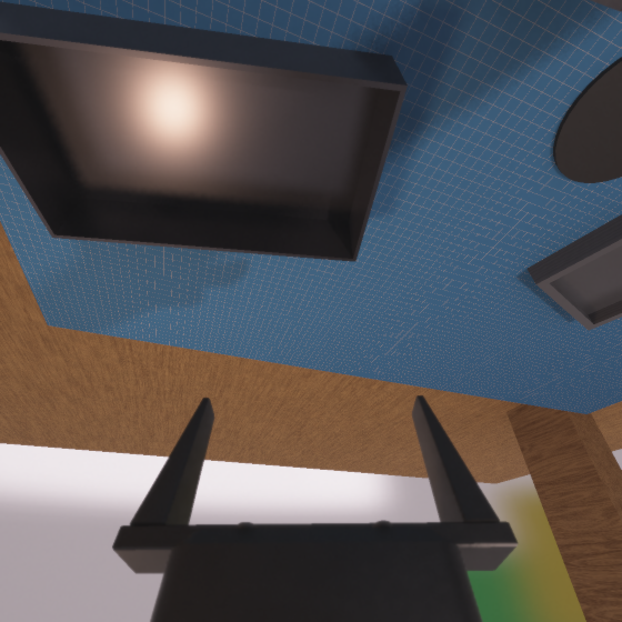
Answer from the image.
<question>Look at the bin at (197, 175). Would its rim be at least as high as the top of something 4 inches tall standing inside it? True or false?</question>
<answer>False</answer>
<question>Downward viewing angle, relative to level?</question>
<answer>39°</answer>
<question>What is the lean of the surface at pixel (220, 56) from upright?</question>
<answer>1°</answer>
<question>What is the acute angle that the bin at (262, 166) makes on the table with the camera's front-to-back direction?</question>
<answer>83°</answer>
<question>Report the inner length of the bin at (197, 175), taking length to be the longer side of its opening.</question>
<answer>9 inches</answer>
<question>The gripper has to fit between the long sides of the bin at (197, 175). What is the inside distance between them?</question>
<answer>5 inches</answer>
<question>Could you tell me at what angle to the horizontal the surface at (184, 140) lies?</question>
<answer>0°</answer>
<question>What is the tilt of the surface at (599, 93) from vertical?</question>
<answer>90°</answer>
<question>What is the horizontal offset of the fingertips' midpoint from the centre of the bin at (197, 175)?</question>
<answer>3 inches</answer>
